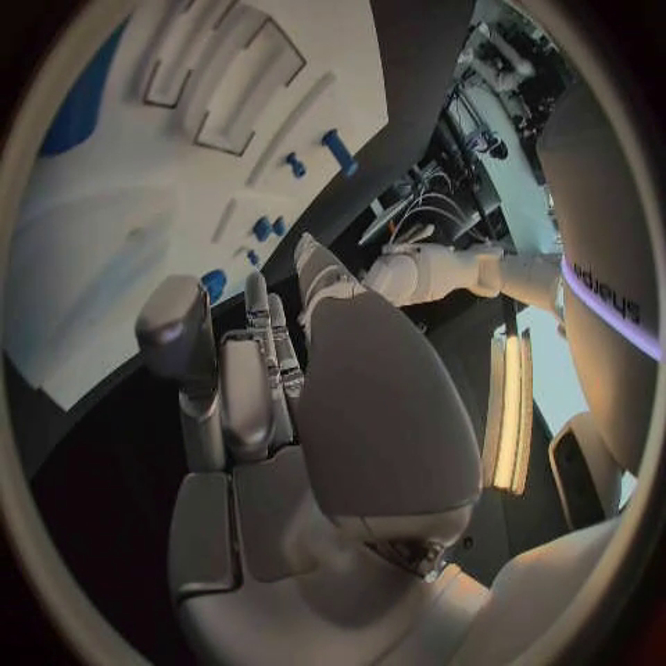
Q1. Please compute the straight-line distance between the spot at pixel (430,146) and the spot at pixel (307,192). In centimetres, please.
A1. Roughly 54.5 cm

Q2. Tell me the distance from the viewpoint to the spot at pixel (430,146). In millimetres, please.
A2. Roughly 453 mm

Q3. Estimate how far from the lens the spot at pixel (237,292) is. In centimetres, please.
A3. Roughly 38.3 cm

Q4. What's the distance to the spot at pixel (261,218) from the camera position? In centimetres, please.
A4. Roughly 21.3 cm

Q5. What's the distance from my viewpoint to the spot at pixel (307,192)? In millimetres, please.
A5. Roughly 252 mm

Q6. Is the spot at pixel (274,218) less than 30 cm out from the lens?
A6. Yes

